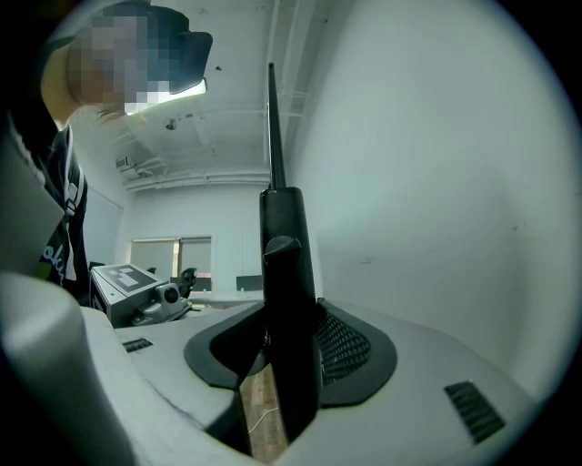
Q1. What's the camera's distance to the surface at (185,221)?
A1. 2.14 m

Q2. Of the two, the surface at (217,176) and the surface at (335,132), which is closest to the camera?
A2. the surface at (335,132)

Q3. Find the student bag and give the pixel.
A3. no student bag in this image

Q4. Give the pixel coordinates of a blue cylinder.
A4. not in frame

